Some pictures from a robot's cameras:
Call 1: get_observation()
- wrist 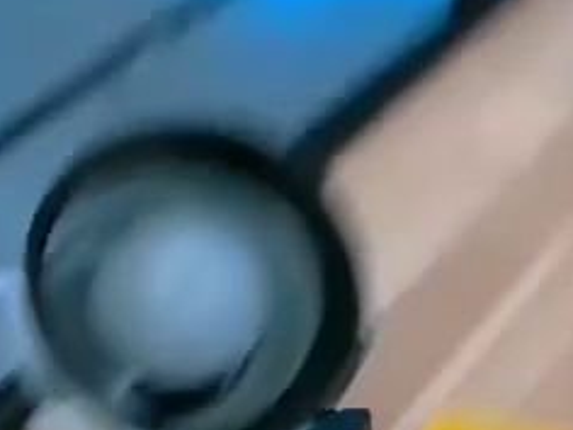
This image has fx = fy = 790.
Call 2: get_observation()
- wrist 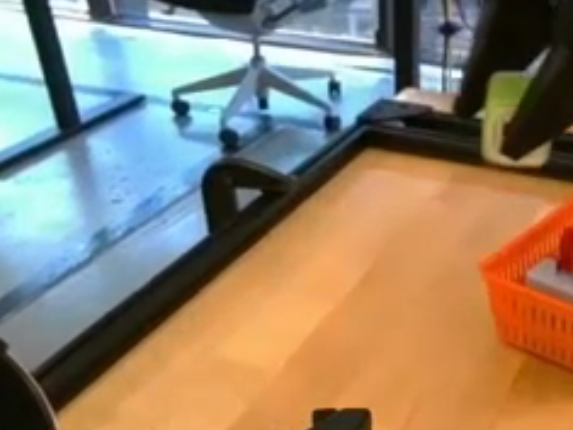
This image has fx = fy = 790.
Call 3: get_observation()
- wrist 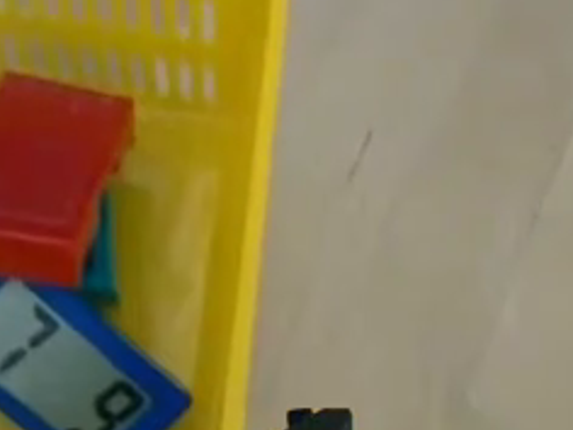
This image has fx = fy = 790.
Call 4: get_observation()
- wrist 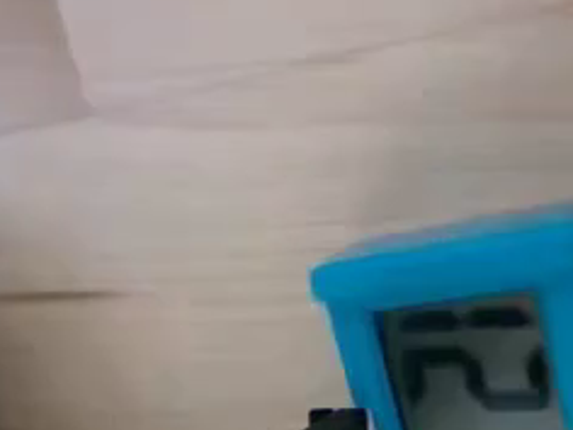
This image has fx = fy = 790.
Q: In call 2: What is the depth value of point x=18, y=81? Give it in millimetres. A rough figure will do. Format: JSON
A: {"value_mm": 3774}
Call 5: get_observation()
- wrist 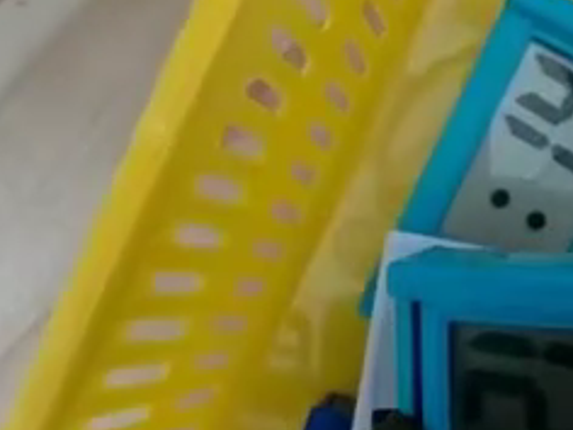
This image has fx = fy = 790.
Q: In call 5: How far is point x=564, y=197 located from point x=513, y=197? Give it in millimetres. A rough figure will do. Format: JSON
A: {"value_mm": 8}
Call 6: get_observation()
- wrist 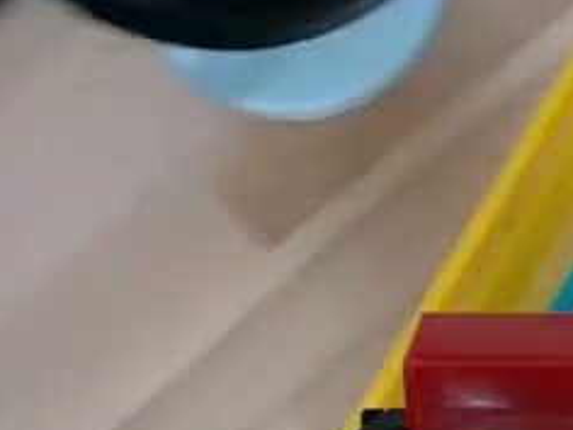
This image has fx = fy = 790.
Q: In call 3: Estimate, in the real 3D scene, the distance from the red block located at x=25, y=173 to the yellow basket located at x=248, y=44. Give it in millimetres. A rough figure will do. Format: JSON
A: {"value_mm": 73}
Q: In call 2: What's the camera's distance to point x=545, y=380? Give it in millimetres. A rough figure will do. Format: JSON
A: {"value_mm": 469}
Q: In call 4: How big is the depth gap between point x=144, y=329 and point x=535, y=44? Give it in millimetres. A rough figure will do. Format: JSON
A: {"value_mm": 29}
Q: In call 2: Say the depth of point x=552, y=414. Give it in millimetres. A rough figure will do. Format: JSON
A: {"value_mm": 441}
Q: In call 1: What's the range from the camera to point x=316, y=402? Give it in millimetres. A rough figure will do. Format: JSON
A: {"value_mm": 267}
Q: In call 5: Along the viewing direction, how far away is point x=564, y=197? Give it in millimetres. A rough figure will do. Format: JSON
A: {"value_mm": 121}
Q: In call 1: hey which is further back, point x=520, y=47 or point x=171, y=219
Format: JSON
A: {"value": "point x=520, y=47"}
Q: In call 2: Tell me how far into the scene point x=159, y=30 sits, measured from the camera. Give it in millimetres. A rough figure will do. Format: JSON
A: {"value_mm": 4101}
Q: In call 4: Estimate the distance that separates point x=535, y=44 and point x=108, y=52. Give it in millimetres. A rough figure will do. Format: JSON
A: {"value_mm": 60}
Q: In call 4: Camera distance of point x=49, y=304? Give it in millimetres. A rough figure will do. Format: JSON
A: {"value_mm": 135}
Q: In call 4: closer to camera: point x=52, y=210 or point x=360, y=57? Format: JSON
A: {"value": "point x=360, y=57"}
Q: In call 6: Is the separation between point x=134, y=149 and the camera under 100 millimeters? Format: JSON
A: {"value": false}
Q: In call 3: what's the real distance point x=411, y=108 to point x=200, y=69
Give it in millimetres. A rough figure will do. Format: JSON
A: {"value_mm": 76}
